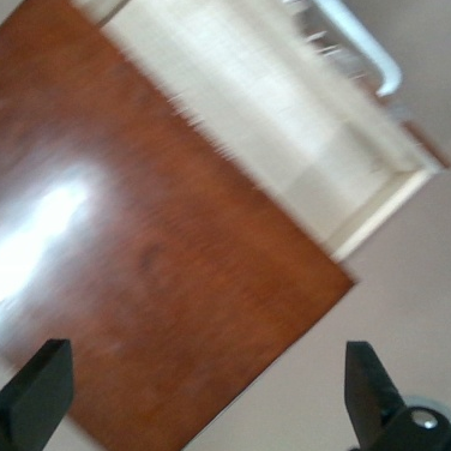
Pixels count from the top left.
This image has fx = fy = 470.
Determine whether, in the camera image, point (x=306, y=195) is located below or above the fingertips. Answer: above
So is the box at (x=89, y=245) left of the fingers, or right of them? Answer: left
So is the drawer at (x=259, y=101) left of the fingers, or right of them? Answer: right
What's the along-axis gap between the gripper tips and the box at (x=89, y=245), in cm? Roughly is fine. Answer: 21
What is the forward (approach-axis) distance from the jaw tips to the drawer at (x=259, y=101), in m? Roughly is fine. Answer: 0.31
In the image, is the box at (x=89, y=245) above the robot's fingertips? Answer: yes
